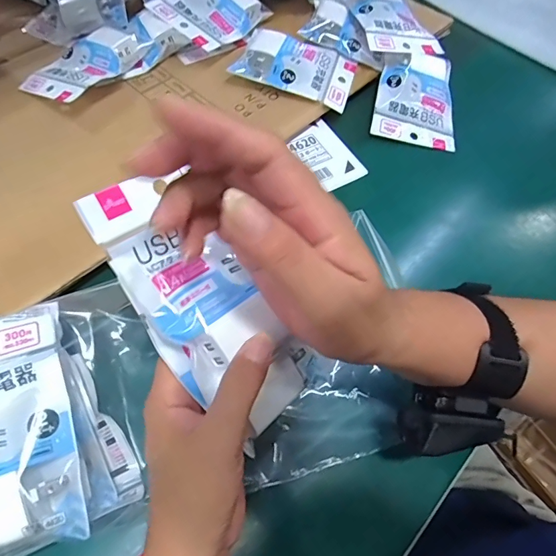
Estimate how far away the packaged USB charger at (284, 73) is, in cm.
48.3
